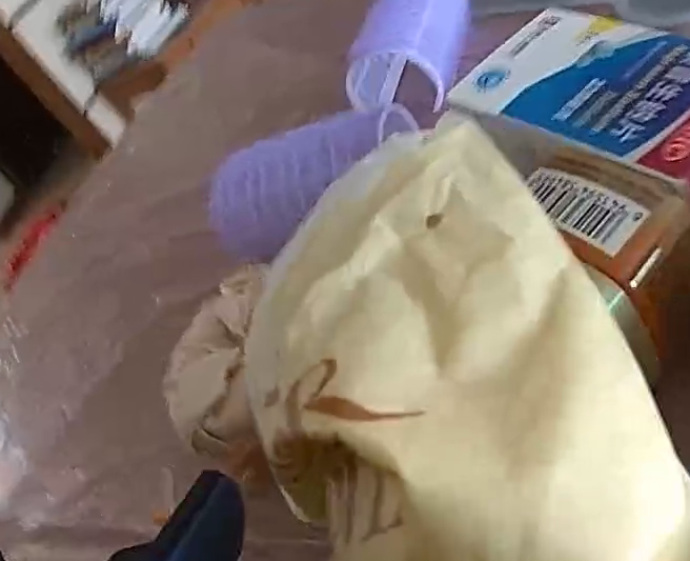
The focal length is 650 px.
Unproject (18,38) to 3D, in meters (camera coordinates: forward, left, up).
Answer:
(1.637, 0.986, 0.699)

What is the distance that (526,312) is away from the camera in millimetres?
90

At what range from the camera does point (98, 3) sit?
61.61 inches

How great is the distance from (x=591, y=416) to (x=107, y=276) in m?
0.286

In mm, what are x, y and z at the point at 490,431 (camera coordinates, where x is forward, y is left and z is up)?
(79, -18, -19)

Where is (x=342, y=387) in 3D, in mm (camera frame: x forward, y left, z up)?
(92, 1, -15)

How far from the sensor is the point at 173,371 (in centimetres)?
20.3

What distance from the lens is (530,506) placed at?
0.070 metres

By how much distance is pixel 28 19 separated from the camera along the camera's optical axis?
5.399 feet

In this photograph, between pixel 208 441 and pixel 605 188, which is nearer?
pixel 605 188

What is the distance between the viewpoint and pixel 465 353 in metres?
0.089

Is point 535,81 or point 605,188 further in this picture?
point 535,81

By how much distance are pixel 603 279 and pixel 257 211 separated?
0.130m

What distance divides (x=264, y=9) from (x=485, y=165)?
1.268 ft

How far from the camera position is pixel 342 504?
0.088 meters

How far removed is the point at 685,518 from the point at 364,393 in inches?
1.85

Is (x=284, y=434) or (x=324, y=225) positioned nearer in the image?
(x=284, y=434)

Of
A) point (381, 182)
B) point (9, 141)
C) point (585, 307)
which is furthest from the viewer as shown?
point (9, 141)

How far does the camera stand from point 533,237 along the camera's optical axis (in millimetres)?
99

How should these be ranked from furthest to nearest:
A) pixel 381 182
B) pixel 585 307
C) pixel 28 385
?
pixel 28 385, pixel 381 182, pixel 585 307

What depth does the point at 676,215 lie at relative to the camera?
11.4 centimetres

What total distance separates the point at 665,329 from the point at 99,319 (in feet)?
0.828

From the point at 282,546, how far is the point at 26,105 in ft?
11.119
